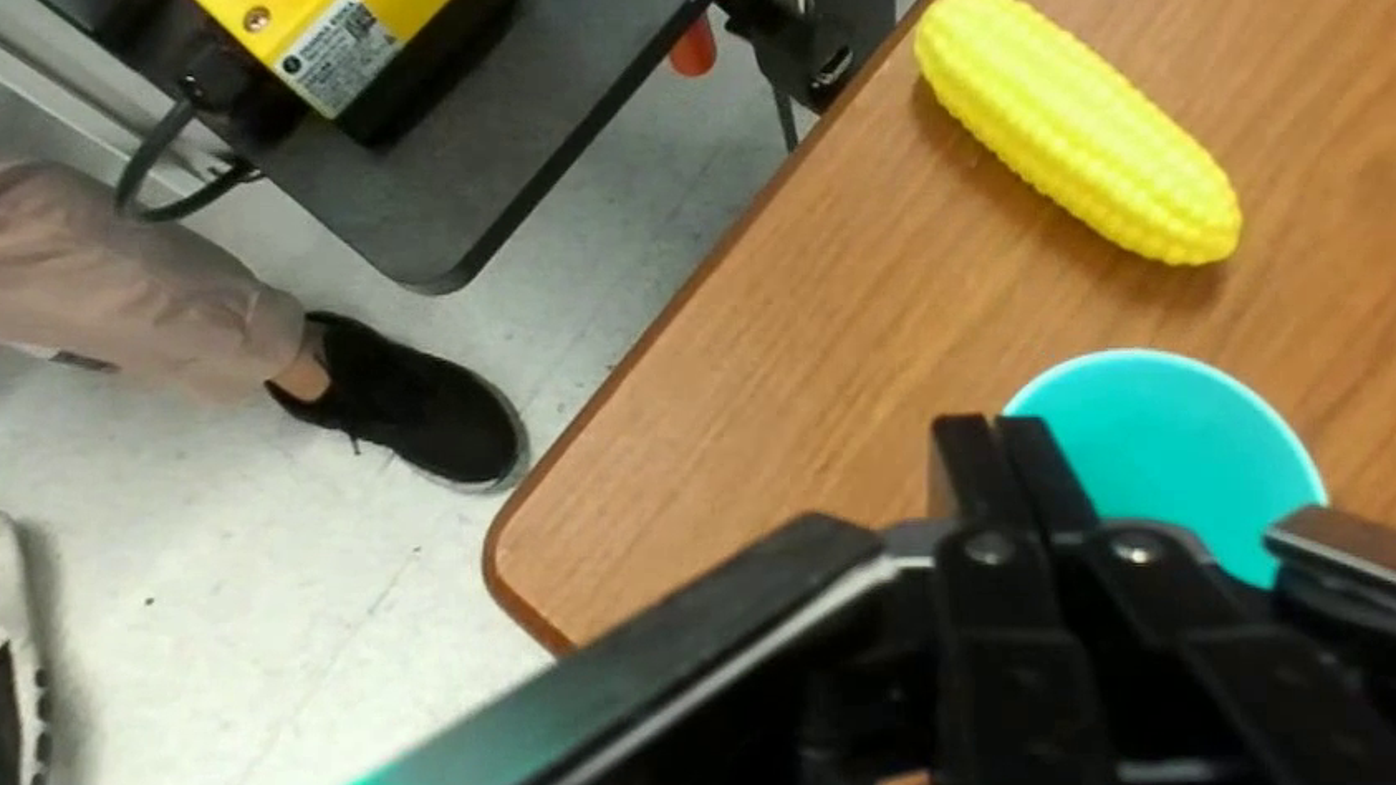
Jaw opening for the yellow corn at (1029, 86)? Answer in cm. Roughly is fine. Around 3 cm across.
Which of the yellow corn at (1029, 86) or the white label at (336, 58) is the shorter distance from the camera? The yellow corn is the nearer one.
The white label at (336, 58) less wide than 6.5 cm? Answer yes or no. Yes.
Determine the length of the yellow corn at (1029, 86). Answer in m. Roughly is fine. I'd put the yellow corn at (1029, 86) at 0.09 m.
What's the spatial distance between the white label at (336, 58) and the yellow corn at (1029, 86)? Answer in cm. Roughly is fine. I get 19 cm.
